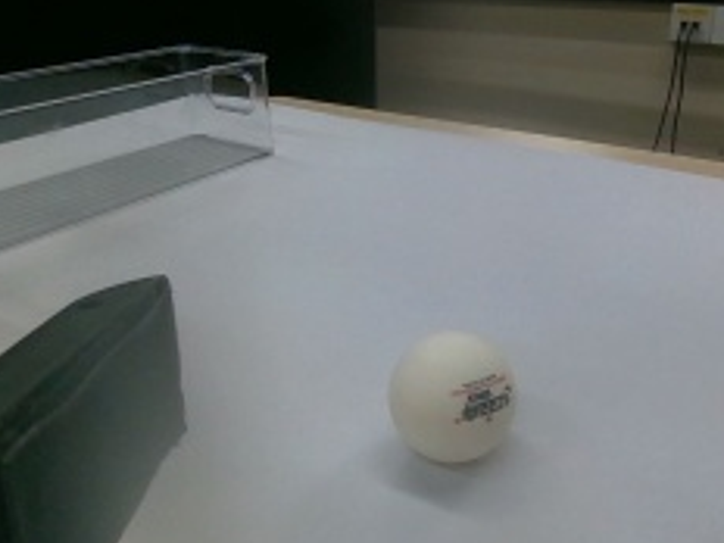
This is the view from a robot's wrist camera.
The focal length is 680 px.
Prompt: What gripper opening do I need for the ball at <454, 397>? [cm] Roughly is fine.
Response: 4 cm

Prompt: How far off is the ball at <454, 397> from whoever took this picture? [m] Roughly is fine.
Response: 0.20 m

